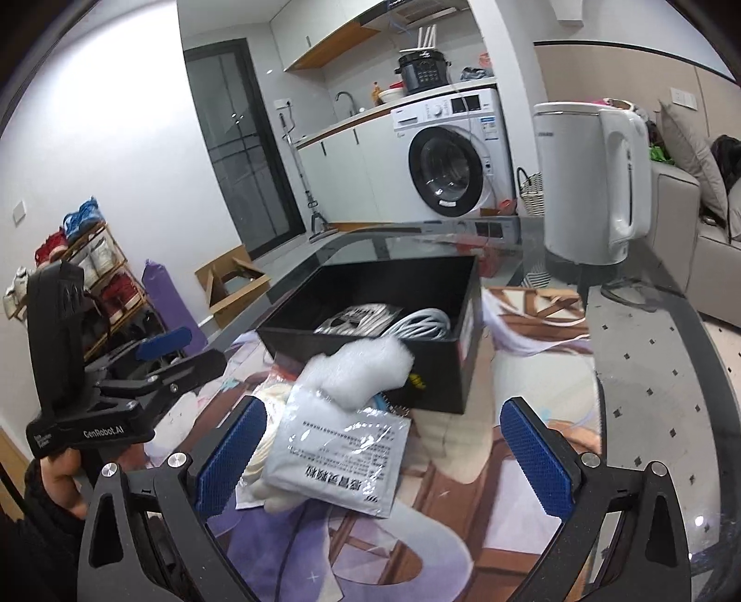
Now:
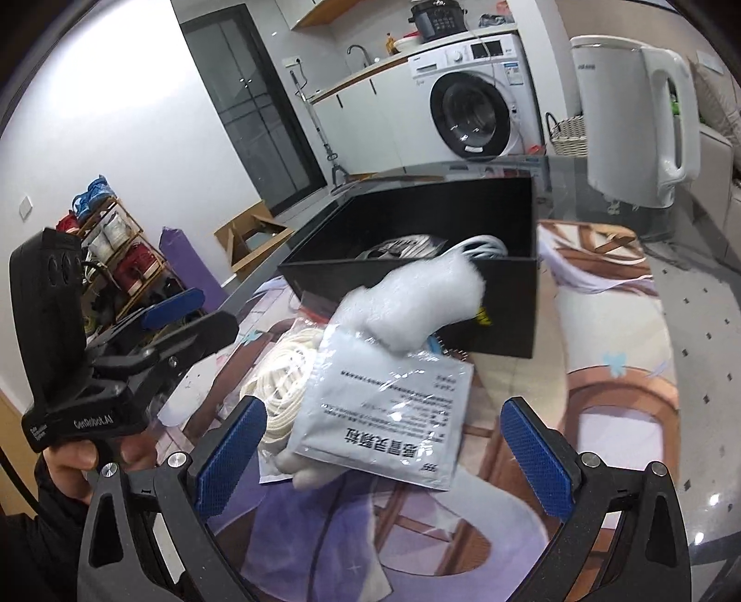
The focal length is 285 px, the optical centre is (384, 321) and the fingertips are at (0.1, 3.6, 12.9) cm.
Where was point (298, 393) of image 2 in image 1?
[270, 437]
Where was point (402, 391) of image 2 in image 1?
[351, 439]
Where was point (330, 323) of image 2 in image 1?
[296, 383]
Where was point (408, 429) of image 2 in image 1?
[355, 468]
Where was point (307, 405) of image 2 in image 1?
[276, 446]
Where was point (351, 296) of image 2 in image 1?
[313, 361]
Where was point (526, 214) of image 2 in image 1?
[461, 294]
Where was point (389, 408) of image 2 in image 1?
[340, 451]
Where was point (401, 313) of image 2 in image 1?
[348, 381]
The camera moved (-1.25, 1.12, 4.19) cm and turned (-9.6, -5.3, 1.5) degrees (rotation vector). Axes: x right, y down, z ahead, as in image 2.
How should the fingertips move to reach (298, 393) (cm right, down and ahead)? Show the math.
Match in image 1: (270, 437)
Lens distortion: too large to triangulate
Depth by eye: about 16.1 cm
Right of the camera: about -5.1 cm
Down from the camera: about 4.3 cm
From the fingertips = (right, down, depth) - fingertips = (-5.1, 4.3, 16.1) - (0.1, 3.6, 12.9) = (-5.2, 0.7, 3.2) cm
If I closed now, would that point be between the fingertips? no
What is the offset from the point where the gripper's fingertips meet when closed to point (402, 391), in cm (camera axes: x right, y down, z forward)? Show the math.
Match in image 1: (351, 439)
Lens distortion: too large to triangulate
Depth by eye: about 13.5 cm
Right of the camera = (x - centre x) * depth / focal length = (402 - 384) * 13.5 / 285 = 0.9 cm
Down from the camera = (y - centre y) * depth / focal length = (391 - 321) * 13.5 / 285 = 3.3 cm
From the fingertips = (right, down, depth) - fingertips = (0.9, 3.3, 13.5) - (0.1, 3.6, 12.9) = (0.8, -0.3, 0.6) cm
If I closed now, would that point be between the fingertips? maybe
